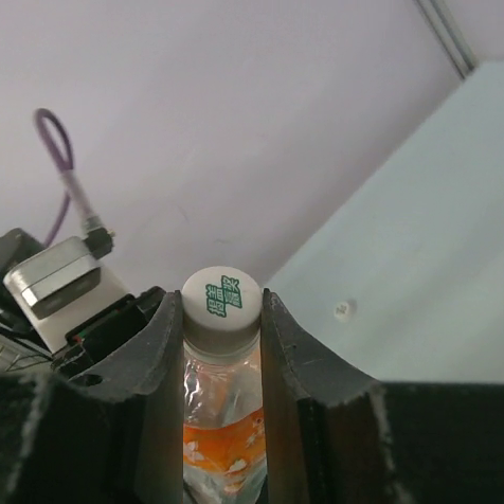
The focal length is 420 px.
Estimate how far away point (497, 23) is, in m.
0.71
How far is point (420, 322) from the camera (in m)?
0.55
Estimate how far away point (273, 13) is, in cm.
73.8
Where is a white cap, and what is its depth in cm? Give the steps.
Location: (221, 297)
Endpoints: (221, 267), (221, 363)
Size in pixels = 363 - 267 = 96 px
True size: about 3.4 cm
Distance from the camera = focal length * true size / size in pixels = 420 * 3.4 / 96 = 14.9 cm
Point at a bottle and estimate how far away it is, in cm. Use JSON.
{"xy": [223, 434], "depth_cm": 16.2}
